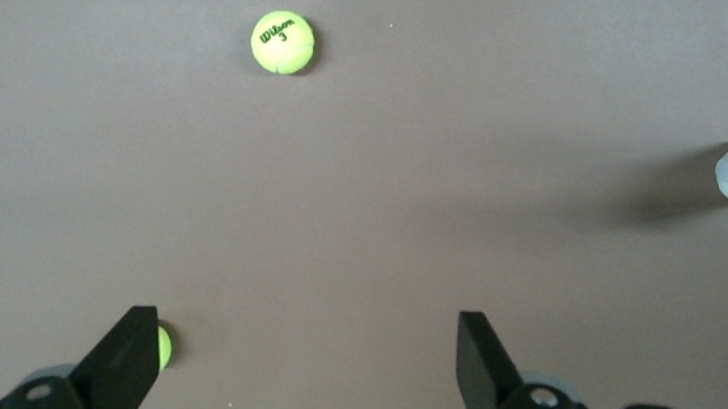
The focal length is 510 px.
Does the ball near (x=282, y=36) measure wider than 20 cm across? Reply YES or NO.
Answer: NO
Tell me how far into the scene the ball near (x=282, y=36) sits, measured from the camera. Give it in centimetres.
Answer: Roughly 53.6 cm
